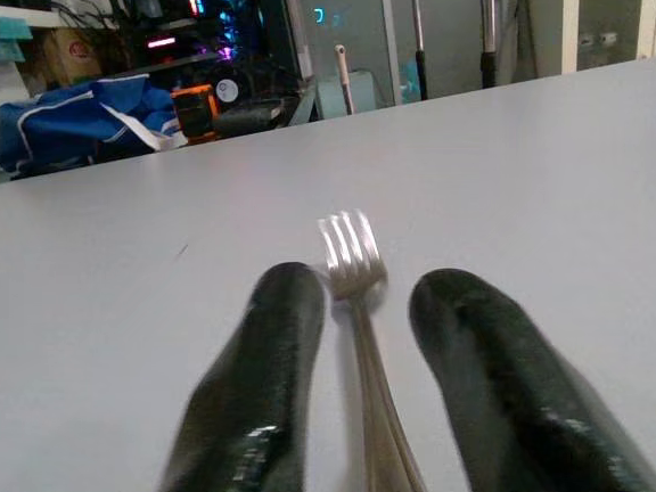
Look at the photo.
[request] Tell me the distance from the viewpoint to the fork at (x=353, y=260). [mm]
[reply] 215 mm
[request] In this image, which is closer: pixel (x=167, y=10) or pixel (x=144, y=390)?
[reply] pixel (x=144, y=390)
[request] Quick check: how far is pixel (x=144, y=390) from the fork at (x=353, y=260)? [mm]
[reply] 103 mm
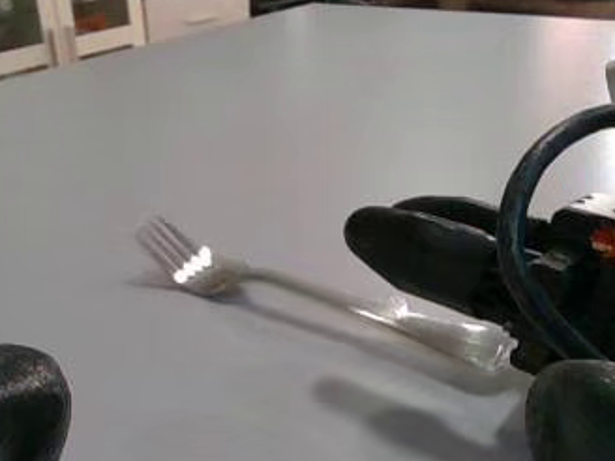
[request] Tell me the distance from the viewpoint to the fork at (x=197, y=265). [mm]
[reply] 383 mm
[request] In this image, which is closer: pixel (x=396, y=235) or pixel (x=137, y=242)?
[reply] pixel (x=396, y=235)
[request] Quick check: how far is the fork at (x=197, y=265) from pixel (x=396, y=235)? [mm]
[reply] 129 mm
